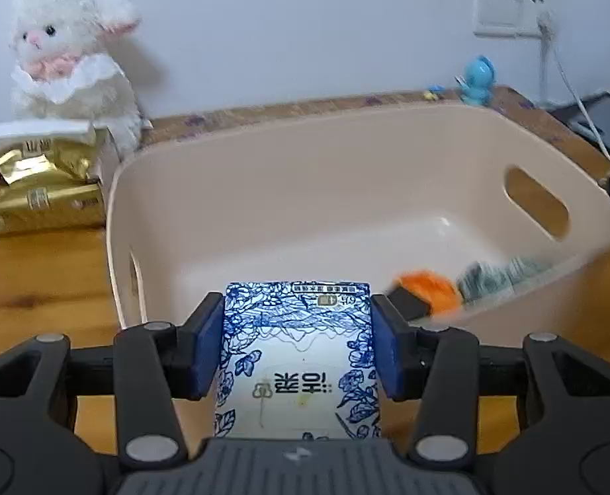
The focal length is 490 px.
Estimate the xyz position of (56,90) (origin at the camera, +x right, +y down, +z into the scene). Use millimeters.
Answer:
(-262, -158, 454)

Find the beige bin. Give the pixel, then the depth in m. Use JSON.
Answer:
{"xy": [430, 179], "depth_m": 0.421}

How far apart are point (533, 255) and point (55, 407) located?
356 millimetres

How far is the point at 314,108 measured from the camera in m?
0.655

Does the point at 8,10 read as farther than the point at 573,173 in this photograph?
Yes

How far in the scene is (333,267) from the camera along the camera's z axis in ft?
1.316

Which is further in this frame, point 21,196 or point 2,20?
point 2,20

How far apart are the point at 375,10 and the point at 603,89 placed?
0.532m

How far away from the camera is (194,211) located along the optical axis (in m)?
0.362

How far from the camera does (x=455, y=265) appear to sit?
1.325 ft

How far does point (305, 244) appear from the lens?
0.414 meters

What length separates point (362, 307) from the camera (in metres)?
0.139

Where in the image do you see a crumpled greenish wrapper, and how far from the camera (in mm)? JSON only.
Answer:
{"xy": [499, 275], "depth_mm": 334}

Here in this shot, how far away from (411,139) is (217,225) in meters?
0.170

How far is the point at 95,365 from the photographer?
9.5 centimetres

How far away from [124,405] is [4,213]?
1.422ft

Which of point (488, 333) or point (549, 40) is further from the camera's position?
point (549, 40)

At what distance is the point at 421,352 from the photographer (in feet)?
0.359

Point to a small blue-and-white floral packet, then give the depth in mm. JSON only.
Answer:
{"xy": [298, 371], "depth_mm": 128}

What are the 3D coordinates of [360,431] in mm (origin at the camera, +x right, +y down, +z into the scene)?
(14, 47, 119)
